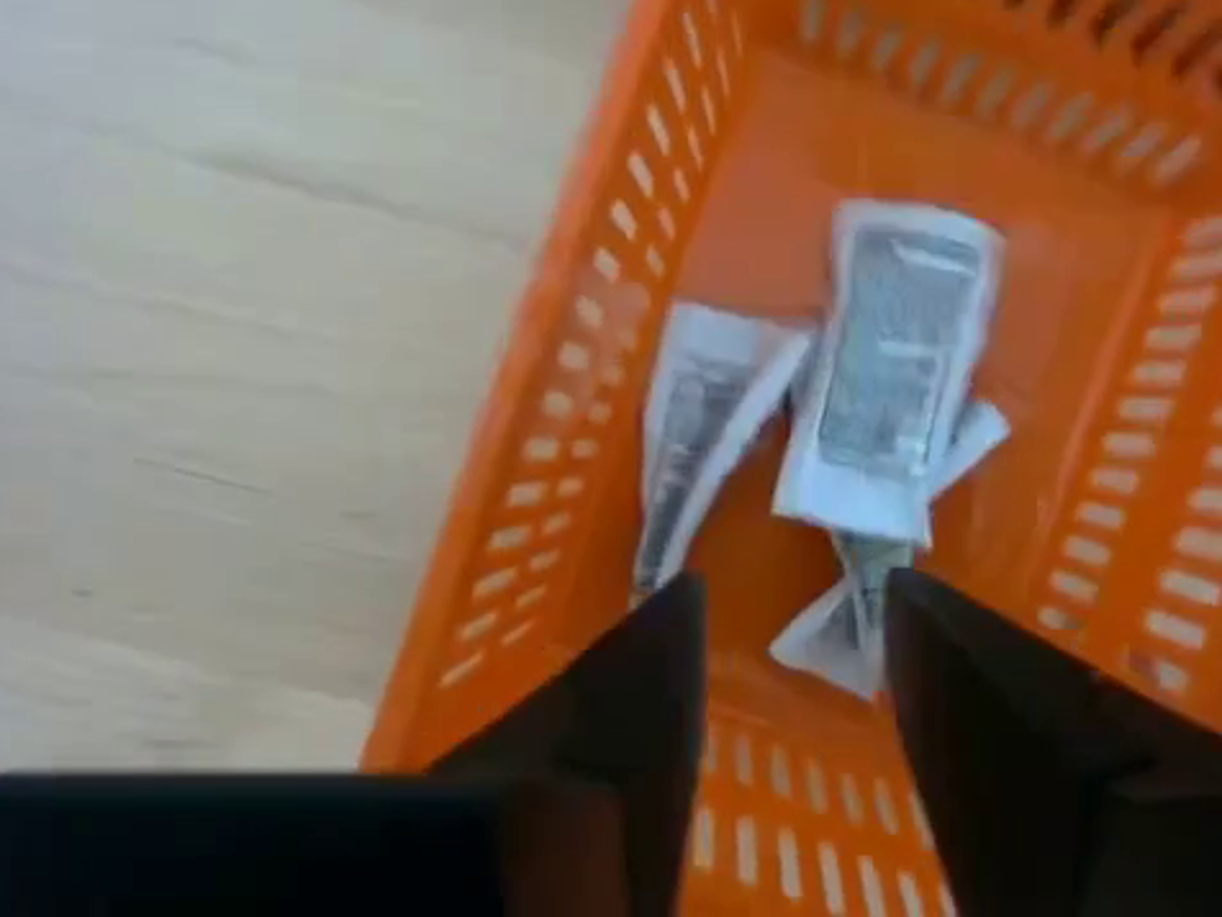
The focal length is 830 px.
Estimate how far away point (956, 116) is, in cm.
15.2
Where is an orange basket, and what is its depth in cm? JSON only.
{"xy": [1218, 150], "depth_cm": 13.9}
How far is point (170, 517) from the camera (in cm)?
15.8
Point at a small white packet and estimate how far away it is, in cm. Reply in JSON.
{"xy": [917, 253], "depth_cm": 14.7}
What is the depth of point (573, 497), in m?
0.146
